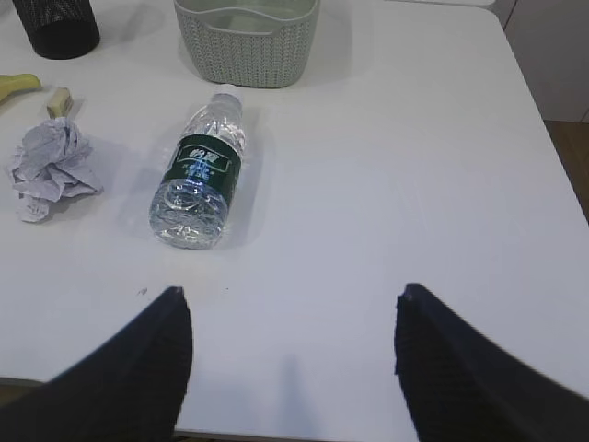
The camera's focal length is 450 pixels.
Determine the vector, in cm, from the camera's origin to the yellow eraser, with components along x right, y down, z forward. (-24.2, -10.3, 46.6)
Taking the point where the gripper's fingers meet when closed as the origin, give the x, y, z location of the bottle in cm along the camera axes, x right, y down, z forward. (-8.1, -2.6, 23.1)
